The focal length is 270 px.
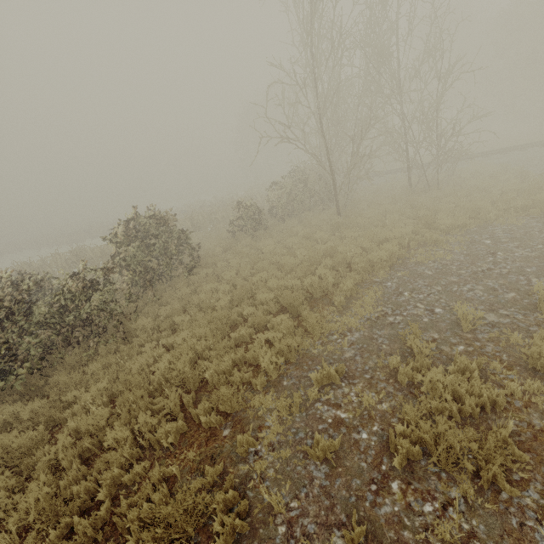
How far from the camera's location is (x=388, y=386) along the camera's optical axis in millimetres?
4930

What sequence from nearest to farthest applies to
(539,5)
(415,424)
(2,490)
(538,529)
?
(538,529) → (415,424) → (2,490) → (539,5)

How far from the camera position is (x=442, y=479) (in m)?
3.48

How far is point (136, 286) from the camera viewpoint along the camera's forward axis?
37.1 feet

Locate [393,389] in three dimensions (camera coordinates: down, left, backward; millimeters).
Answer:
(2096, -2157, -4844)

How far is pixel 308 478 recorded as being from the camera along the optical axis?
3850mm

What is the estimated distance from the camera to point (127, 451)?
4676 mm

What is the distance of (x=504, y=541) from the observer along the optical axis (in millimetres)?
2869

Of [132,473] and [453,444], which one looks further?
[132,473]

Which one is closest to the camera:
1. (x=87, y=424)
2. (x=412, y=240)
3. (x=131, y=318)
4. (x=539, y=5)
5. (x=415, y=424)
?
(x=415, y=424)

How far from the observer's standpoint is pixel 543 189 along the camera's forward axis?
37.7 ft

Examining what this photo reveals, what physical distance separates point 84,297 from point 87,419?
12.1 ft

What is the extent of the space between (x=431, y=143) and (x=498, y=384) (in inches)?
566

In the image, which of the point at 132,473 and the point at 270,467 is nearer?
the point at 270,467

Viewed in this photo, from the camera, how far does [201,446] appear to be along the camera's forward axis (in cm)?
471

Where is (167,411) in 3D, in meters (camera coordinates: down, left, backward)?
(2.63, 1.97, -5.11)

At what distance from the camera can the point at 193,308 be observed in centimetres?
909

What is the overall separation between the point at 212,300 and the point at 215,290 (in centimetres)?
90

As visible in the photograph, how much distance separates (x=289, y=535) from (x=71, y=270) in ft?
72.2

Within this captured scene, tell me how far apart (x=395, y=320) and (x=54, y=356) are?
350 inches

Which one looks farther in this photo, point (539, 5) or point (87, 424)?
point (539, 5)

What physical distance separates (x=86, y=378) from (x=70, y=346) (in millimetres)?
1823
